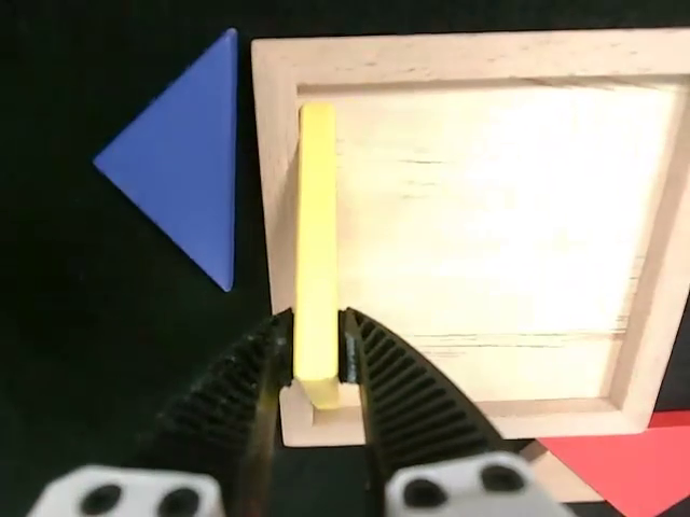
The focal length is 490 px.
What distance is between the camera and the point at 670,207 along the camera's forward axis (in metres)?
0.150

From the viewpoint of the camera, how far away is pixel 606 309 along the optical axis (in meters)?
0.173

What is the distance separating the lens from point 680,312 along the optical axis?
0.553 feet

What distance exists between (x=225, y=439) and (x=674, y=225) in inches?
5.67

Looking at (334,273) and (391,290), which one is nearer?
(334,273)

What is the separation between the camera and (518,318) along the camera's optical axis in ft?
0.563

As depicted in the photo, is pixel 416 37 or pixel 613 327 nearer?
pixel 416 37

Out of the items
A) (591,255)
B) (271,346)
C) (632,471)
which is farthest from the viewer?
(632,471)

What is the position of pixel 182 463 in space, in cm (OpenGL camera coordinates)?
(-2.6, -3.6, -8.3)

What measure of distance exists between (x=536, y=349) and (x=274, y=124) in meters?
0.122

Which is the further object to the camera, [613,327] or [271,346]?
[613,327]

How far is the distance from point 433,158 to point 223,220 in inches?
2.61

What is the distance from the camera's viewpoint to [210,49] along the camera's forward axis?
131 mm

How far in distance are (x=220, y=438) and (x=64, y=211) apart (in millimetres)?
101

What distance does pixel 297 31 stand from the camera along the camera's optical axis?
0.131 m

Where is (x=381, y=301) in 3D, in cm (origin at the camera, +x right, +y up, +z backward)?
(1.4, -1.7, -16.5)

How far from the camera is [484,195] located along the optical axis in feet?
0.497

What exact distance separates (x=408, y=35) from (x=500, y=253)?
74 mm

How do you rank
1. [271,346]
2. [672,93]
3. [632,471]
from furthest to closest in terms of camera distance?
[632,471]
[672,93]
[271,346]

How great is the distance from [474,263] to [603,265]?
4.4 centimetres

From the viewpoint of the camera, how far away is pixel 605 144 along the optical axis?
0.485 feet

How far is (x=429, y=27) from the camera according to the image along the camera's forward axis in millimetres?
132

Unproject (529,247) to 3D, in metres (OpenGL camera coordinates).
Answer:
(0.062, 0.001, -0.160)
